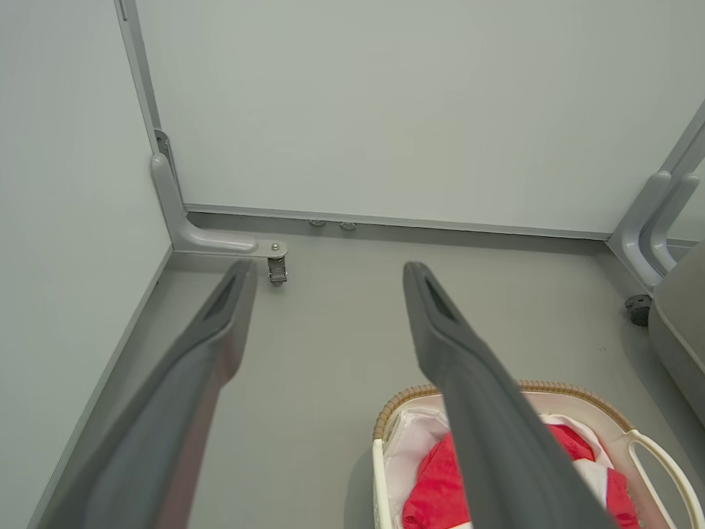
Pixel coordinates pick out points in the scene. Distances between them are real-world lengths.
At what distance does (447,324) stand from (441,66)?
0.61 m

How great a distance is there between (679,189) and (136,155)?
38.97 inches

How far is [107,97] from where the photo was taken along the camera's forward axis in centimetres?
40.3

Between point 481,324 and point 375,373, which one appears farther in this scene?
point 481,324

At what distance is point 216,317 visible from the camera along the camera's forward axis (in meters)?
0.08

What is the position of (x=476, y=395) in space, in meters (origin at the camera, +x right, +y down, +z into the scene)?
(0.023, 0.024, 0.071)

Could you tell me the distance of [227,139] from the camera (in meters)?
0.65

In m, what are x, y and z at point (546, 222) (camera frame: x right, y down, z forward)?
(0.409, -0.089, 0.809)

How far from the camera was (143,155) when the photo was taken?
509mm

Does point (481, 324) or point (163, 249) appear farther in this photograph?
point (481, 324)

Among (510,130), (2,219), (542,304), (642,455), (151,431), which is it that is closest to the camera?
(151,431)

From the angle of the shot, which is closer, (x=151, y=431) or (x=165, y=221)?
(x=151, y=431)

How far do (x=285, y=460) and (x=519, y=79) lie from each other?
67.8 centimetres

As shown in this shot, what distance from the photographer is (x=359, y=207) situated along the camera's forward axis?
2.489 feet

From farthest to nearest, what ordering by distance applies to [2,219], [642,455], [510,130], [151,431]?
[510,130] → [642,455] → [2,219] → [151,431]

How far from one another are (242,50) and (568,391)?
25.40 inches

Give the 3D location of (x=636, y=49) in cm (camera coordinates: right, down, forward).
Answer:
(44.5, -33.7, 58.2)

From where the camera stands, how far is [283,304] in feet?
2.22

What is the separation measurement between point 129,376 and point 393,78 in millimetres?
632

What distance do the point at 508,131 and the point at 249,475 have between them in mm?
681

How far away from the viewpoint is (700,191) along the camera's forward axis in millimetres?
776

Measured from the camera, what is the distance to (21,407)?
1.020ft

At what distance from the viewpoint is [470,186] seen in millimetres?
737
